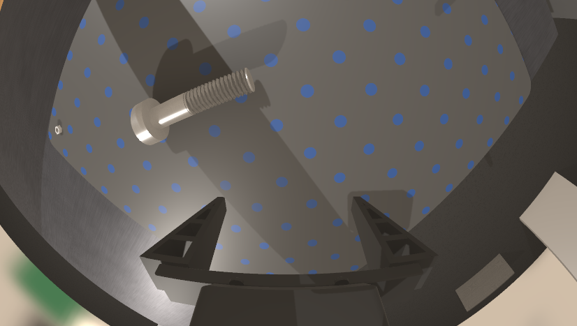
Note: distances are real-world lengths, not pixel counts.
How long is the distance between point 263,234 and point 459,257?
2.235m

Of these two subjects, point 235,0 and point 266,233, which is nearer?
point 235,0

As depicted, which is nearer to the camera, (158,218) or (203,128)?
(203,128)

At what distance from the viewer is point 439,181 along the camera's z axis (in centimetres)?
22.3

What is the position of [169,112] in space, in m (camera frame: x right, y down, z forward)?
(-0.091, -0.039, 0.160)

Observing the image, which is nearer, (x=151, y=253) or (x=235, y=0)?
(x=151, y=253)

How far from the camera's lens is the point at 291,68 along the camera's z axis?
0.176 m

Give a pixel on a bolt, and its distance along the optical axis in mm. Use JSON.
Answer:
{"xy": [186, 105], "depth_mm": 159}

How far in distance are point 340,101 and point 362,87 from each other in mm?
22

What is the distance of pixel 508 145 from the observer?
3.794 ft

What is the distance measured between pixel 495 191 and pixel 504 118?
5.906 feet

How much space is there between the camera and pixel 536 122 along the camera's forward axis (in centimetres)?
107.3

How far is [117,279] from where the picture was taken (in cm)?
30.7

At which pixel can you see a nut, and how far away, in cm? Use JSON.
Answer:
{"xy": [58, 129], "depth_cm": 18.3}

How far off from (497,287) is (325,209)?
2748 millimetres

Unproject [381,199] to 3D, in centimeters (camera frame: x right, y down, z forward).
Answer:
(9.7, 3.9, 23.0)

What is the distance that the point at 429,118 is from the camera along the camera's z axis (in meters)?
0.193

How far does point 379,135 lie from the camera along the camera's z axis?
0.659 ft

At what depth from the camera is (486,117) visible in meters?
0.191
